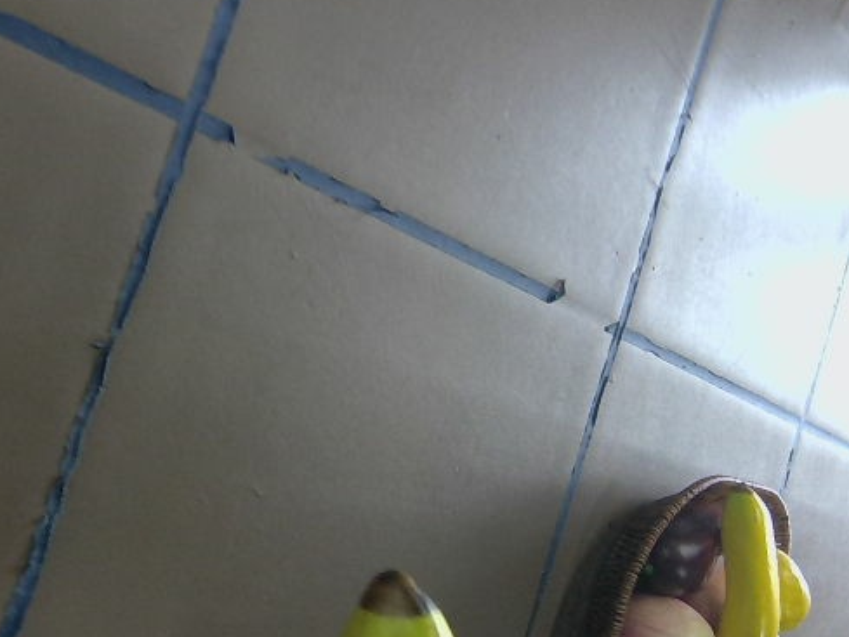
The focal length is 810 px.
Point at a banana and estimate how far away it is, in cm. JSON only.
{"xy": [400, 632], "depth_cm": 17.8}
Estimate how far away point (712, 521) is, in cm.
63.4
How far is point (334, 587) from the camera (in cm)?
46.1
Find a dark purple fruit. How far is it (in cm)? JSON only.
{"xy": [684, 551], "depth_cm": 61.3}
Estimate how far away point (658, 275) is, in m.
0.629
